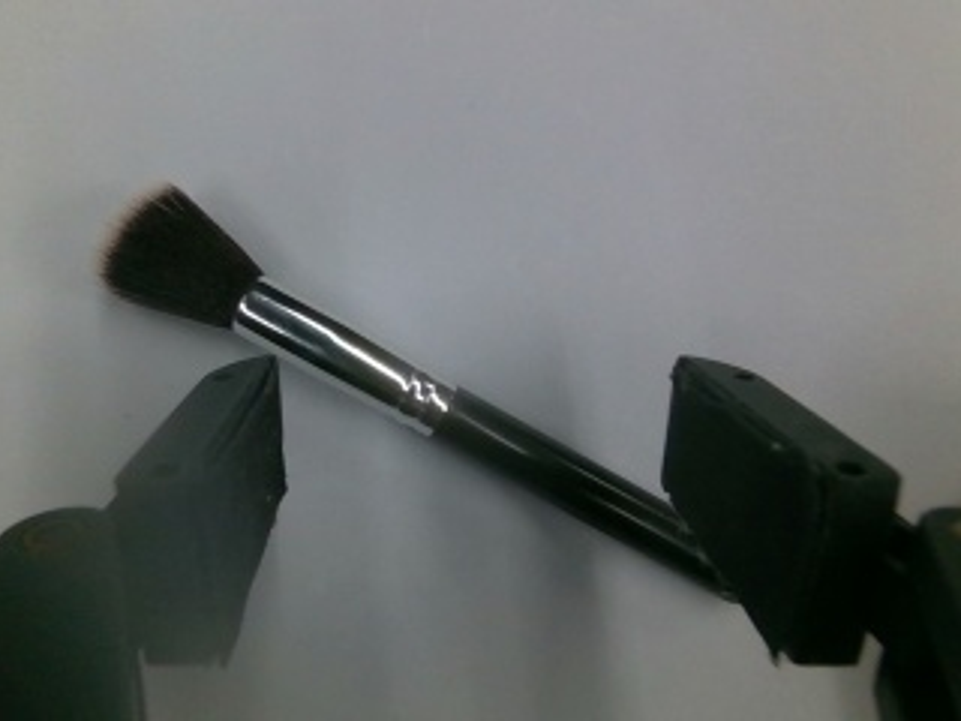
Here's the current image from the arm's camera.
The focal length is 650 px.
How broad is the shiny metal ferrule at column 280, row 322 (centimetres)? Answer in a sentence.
In reality, the shiny metal ferrule at column 280, row 322 is 1 centimetre wide.
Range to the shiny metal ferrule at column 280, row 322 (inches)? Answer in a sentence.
The camera is separated from the shiny metal ferrule at column 280, row 322 by 5 inches.
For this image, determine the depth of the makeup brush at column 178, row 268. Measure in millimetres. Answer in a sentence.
The camera is separated from the makeup brush at column 178, row 268 by 127 millimetres.
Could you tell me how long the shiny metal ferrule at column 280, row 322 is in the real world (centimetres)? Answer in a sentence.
Along its longest axis, the shiny metal ferrule at column 280, row 322 measures 5 centimetres.
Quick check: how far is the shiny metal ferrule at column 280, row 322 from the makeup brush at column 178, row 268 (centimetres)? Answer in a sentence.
As the crow flies, the shiny metal ferrule at column 280, row 322 to the makeup brush at column 178, row 268 is 2 centimetres.
